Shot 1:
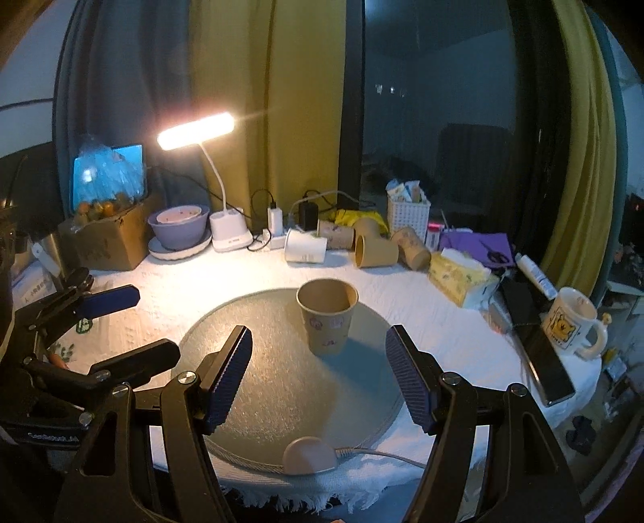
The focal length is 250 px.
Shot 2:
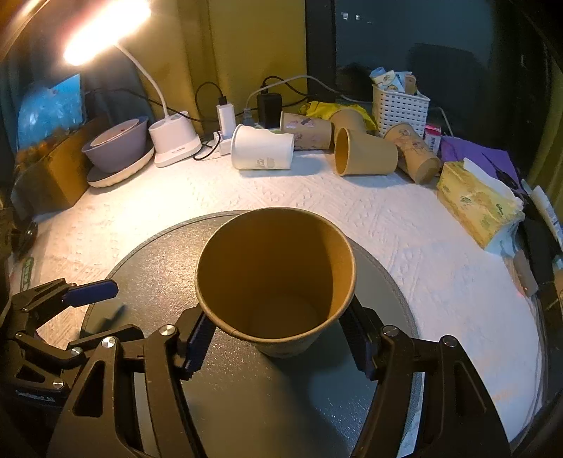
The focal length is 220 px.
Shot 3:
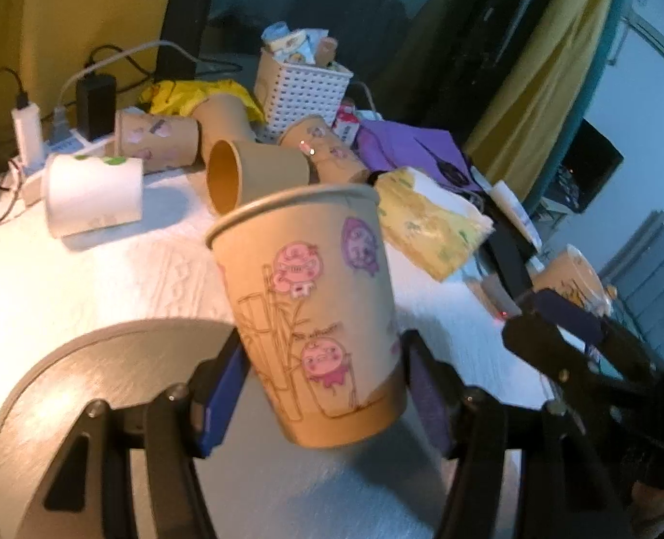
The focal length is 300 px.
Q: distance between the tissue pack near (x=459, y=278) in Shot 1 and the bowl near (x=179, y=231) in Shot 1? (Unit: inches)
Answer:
23.6
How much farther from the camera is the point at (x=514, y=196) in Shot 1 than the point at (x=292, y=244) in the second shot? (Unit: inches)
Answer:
29.1
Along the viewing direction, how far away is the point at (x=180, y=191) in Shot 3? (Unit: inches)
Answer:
10.1
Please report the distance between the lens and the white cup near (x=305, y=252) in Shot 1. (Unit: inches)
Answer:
20.3
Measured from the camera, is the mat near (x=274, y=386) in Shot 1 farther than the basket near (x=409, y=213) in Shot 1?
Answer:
no
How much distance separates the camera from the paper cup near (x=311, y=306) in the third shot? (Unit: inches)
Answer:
3.5
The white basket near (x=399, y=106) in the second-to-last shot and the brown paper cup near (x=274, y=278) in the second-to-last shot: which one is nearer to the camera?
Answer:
brown paper cup
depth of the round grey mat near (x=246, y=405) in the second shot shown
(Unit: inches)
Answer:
4.4
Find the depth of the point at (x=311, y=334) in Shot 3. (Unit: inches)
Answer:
3.5
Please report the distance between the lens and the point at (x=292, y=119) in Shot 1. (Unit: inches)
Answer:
20.5
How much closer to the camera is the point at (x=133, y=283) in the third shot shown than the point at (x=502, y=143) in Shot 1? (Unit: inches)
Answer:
22.7
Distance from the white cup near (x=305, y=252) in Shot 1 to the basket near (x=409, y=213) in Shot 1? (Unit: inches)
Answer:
10.8
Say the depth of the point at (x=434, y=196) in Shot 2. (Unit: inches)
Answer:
10.0
